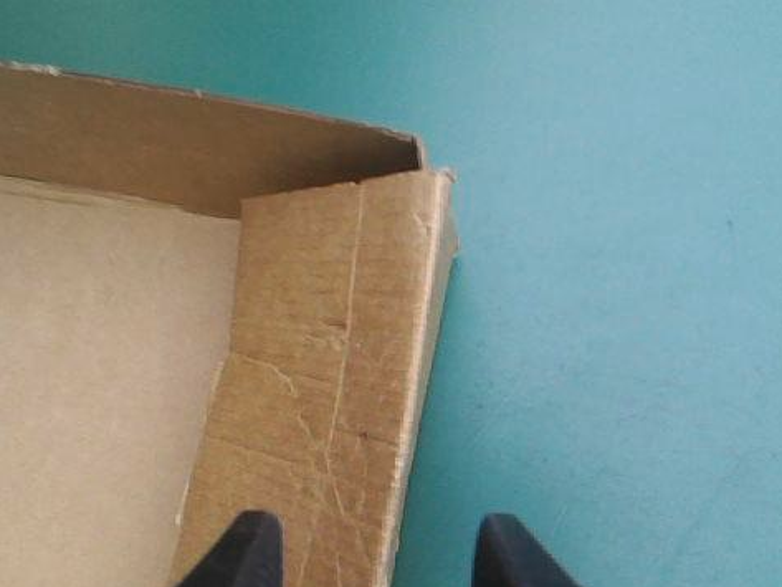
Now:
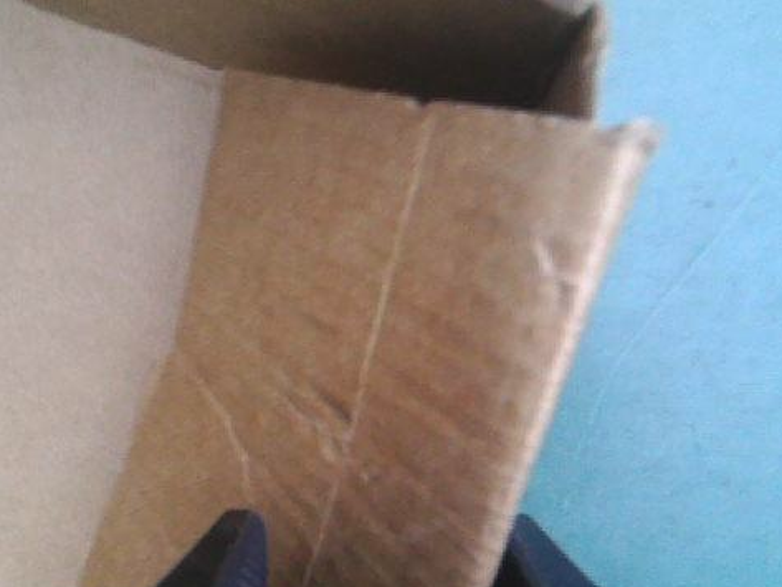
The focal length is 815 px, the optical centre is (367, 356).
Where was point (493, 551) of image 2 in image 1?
moved
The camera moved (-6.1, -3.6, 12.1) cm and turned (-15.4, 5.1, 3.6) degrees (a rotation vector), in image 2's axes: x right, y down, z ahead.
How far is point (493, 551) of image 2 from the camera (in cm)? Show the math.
Match in image 1: it moved, so can't triangulate
Depth: about 9.5 cm
